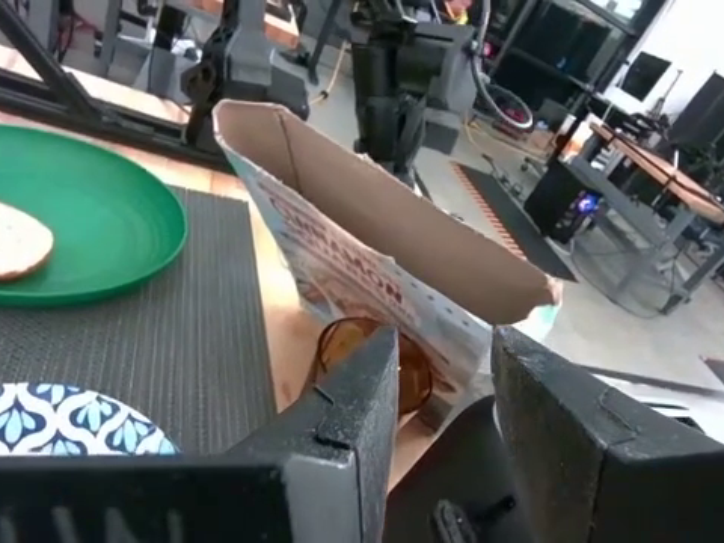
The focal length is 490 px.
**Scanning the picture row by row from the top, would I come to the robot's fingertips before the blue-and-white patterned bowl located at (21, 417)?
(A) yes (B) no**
(A) yes

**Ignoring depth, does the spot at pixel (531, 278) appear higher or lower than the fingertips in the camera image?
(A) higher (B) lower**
(A) higher

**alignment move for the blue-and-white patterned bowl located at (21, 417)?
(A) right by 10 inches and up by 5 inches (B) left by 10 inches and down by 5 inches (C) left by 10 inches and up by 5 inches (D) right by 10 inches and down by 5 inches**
(B) left by 10 inches and down by 5 inches

